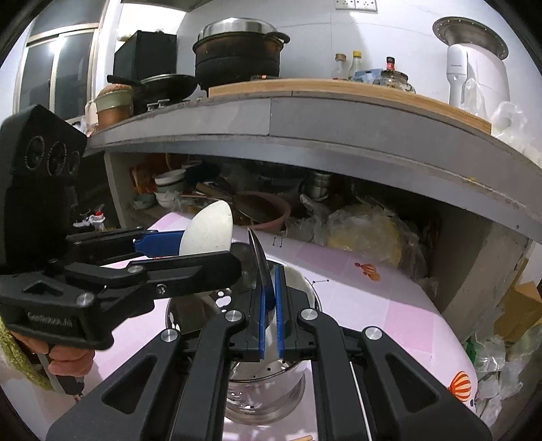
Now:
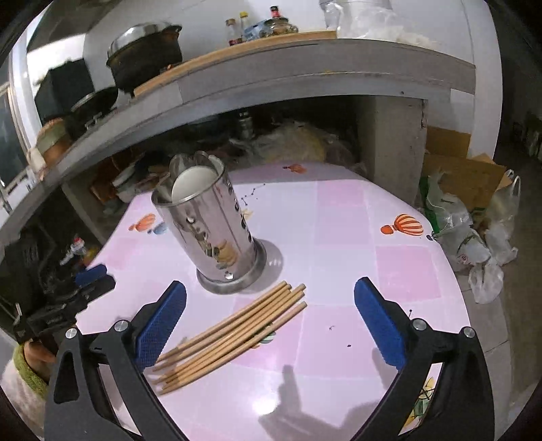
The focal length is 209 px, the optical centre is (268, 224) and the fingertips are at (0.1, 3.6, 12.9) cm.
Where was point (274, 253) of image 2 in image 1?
[312, 393]
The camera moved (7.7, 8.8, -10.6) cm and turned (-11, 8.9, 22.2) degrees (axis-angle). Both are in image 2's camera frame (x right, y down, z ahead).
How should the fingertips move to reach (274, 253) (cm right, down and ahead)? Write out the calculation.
In image 1: (312, 393)
Lens distortion: too large to triangulate
Depth ~ 33.5 cm
Right of the camera = (x - centre x) * depth / focal length = (274 - 268) * 33.5 / 209 = 1.0 cm
Down from the camera = (y - centre y) * depth / focal length = (253 - 224) * 33.5 / 209 = 4.6 cm
From the fingertips = (right, down, depth) - fingertips = (1.0, 4.6, 33.5) - (0.1, 3.6, 12.9) = (0.9, 1.0, 20.6) cm
Would closing now pinch that exact spot? no
